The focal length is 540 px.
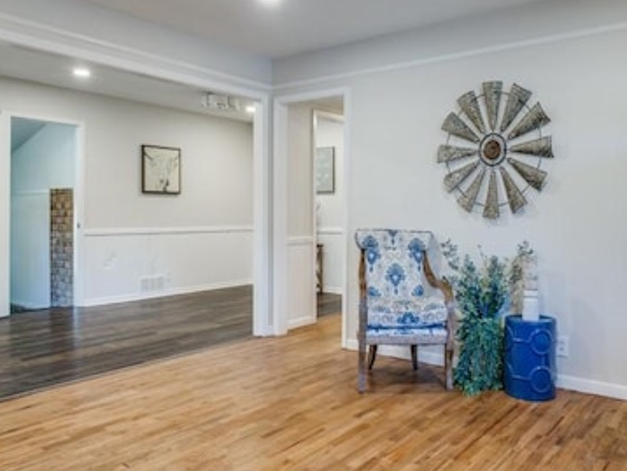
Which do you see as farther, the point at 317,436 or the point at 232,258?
the point at 232,258

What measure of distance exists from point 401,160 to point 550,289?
1.47 meters

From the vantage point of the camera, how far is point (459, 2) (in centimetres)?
348

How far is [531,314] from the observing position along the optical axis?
3281 millimetres

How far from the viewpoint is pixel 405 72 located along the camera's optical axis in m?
4.12

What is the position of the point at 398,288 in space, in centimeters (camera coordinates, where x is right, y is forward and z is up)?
(62, 385, -37)

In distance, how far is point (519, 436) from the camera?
8.94ft

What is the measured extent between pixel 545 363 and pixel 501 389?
363 millimetres

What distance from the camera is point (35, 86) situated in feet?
20.0

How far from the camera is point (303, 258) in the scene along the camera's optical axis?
17.5ft

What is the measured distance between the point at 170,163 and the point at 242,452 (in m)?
5.35

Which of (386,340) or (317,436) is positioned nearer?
(317,436)

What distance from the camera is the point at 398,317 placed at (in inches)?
138

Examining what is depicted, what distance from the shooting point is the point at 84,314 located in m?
6.18

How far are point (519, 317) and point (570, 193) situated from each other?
862 millimetres

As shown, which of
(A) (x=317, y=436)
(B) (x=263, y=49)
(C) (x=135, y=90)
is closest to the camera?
(A) (x=317, y=436)

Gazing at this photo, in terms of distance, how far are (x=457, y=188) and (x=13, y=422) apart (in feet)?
10.2

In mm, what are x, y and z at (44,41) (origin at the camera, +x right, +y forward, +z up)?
(-1676, 3491, 1229)

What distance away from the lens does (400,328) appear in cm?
348

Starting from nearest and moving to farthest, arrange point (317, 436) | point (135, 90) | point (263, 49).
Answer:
point (317, 436), point (263, 49), point (135, 90)

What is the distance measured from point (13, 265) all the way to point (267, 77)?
4398 mm

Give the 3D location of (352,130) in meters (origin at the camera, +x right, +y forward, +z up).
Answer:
(0.34, 4.42, 0.88)
